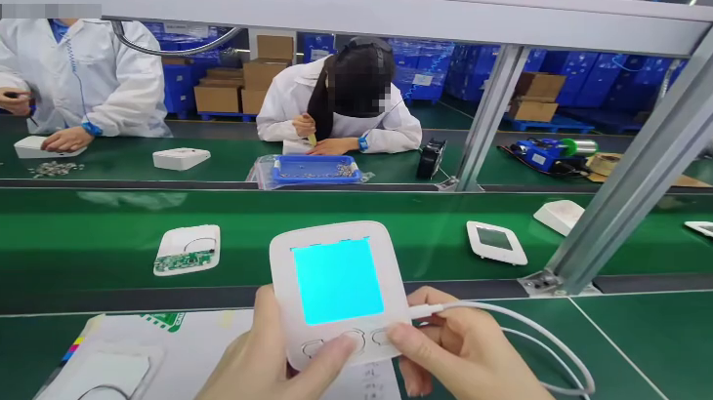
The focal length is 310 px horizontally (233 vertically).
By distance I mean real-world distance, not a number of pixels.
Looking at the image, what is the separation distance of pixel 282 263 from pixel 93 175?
0.901 m

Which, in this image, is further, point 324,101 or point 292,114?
point 292,114

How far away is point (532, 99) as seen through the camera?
162.93 inches

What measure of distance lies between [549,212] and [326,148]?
598 millimetres

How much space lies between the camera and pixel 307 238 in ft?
0.818

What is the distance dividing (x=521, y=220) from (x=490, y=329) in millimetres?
639

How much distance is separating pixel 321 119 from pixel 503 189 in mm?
585

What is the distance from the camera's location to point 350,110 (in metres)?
0.835

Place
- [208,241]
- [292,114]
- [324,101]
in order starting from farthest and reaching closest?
[292,114] → [324,101] → [208,241]

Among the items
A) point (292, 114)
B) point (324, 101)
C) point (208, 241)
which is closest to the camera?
point (208, 241)

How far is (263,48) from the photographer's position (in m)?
3.498

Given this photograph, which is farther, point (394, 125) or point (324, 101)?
point (394, 125)

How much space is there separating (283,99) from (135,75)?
1.440 ft

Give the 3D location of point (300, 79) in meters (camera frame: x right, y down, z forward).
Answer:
(-0.171, -0.483, 0.868)

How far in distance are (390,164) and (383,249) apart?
846 millimetres

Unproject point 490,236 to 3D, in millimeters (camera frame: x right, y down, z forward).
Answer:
(260, 89, 651)

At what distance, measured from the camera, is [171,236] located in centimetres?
56.9

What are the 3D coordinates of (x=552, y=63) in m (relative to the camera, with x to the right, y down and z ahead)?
(3.184, -2.903, 4.707)

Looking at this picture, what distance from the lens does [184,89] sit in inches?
116.70

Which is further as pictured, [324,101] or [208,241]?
[324,101]

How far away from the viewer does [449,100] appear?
5.347m

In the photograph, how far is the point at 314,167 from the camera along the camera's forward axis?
2.724 feet

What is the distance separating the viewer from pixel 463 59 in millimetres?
4690
